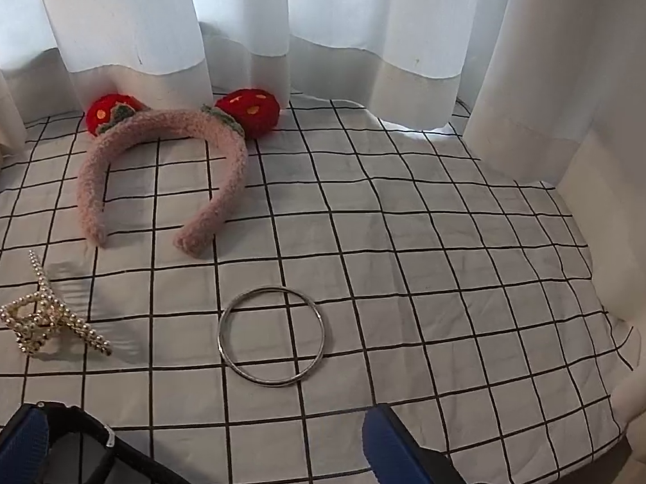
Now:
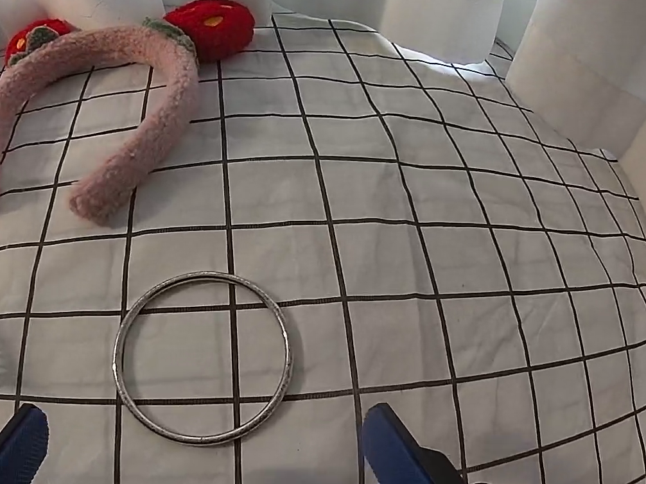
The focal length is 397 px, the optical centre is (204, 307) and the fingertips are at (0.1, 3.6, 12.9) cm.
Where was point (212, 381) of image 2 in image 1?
[280, 348]
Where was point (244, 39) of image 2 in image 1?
[274, 121]
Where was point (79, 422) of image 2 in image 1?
[196, 380]
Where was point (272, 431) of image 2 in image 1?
[318, 375]
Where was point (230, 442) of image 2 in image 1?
[294, 383]
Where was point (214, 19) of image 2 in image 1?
[254, 108]
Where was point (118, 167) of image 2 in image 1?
[208, 219]
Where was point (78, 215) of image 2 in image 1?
[181, 250]
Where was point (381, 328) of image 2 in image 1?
[377, 314]
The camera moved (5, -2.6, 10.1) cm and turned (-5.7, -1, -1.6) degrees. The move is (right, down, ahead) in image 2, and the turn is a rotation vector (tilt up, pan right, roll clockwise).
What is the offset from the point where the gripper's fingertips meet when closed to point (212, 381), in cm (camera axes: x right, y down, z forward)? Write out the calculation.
Match in image 1: (280, 348)
Lens distortion: small
With the camera's turn undone = (280, 348) rotated by (5.7, 1, 1.6) degrees = (286, 311)
Disparity in x = 286 - 212 = 74 px
Pixels from centre = 286 - 204 = 82 px
Depth = (focal length * move right - pixels from centre * move ahead) / disparity = (397 * 5 - 82 * 10.1) / 74 = (1985 - 828.2) / 74 = 1156.8 / 74 = 15.6 cm
Right of the camera = (x - centre x) * depth / focal length = (212 - 204) * 15.6 / 397 = 0.3 cm
Down from the camera = (y - centre y) * depth / focal length = (381 - 307) * 15.6 / 397 = 2.9 cm
From the fingertips = (right, down, depth) - fingertips = (0.3, 2.9, 15.6) - (0.1, 3.6, 12.9) = (0.2, -0.7, 2.7) cm
Between the fingers? no
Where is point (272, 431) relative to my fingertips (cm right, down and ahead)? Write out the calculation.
Match in image 1: (318, 375)
Lens distortion: small
With the camera's turn undone = (318, 375) rotated by (5.7, 1, 1.6) degrees = (323, 338)
Disparity in y = 338 - 431 = -93 px
Pixels from centre = 338 - 307 = 31 px
Depth = (focal length * move down - pixels from centre * move ahead) / disparity = (397 * (-2.6) - 31 * 10.1) / (-93) = (-1032.2 - 313.1) / (-93) = -1345.3 / (-93) = 14.5 cm
Right of the camera ~ 2.6 cm
Down from the camera ~ 4.7 cm
From the fingertips = (right, down, depth) - fingertips = (2.6, 4.7, 14.5) - (0.1, 3.6, 12.9) = (2.5, 1.1, 1.6) cm
Between the fingers? maybe
